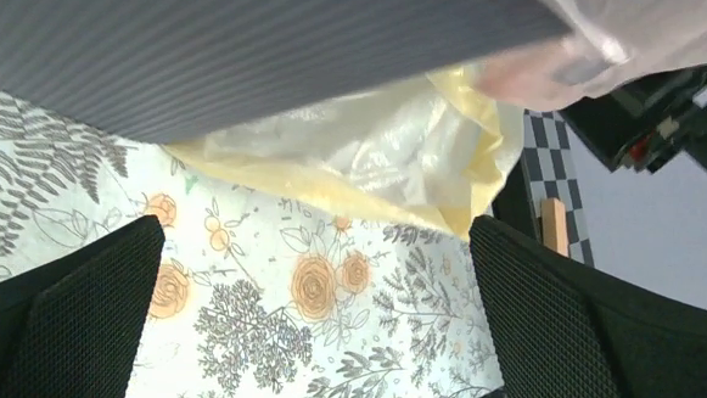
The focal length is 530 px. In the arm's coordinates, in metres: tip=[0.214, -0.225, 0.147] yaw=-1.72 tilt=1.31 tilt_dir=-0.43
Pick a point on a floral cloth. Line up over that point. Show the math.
Floral cloth: at (316, 338)
Going straight down, the gripper lands at: (101, 259)
Offset right in the picture ~ 0.142 m
Offset up in the picture ~ -0.036 m
Picture right, in the arm's axes = (cos(yaw), sin(yaw)) = (cos(-1.72), sin(-1.72)) = (-0.149, -0.989)
Picture up, in the arm's axes = (-sin(yaw), cos(yaw)) = (0.989, -0.149)
Move = offset right * picture right + offset up * picture up = 0.142 * (-0.149, -0.989) + (-0.036) * (0.989, -0.149) = (-0.057, -0.135) m
Goal = tip + move = (0.214, -0.225) + (-0.057, -0.135) = (0.157, -0.360) m
Length of the move = sqrt((-0.057)**2 + (-0.135)**2) = 0.147 m
Lined up already (within 0.02 m)? 0.147 >= 0.02, so no
